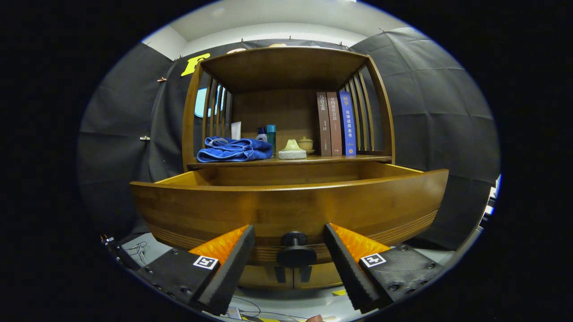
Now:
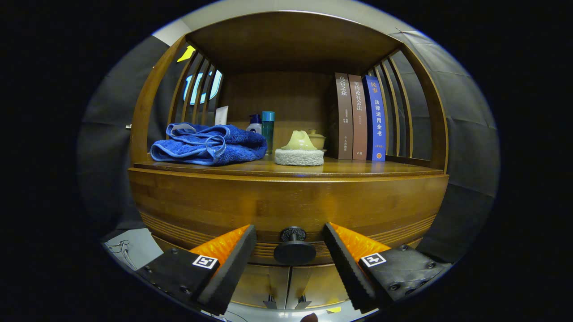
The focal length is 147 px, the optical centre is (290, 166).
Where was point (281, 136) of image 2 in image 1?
[281, 142]
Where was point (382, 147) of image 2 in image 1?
[353, 144]
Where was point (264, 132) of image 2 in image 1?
[269, 140]
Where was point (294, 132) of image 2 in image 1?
[288, 140]
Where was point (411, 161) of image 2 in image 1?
[373, 152]
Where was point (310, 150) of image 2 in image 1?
[297, 150]
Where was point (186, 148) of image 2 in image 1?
[227, 153]
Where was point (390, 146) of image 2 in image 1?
[359, 143]
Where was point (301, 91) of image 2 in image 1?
[294, 105]
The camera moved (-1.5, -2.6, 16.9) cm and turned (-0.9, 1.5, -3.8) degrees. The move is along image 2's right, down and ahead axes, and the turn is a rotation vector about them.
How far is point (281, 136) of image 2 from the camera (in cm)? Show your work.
In image 1: (281, 142)
Lens distortion: small
Corrected for the turn = (281, 142) rotated by (0.9, -1.5, 3.8) degrees = (279, 139)
Parallax in y = 139 - 136 = 3 px, too small to triangulate
Depth ≈ 48.2 cm
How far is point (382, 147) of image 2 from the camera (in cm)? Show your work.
In image 1: (353, 144)
Lens distortion: too large to triangulate
Depth ≈ 31.3 cm
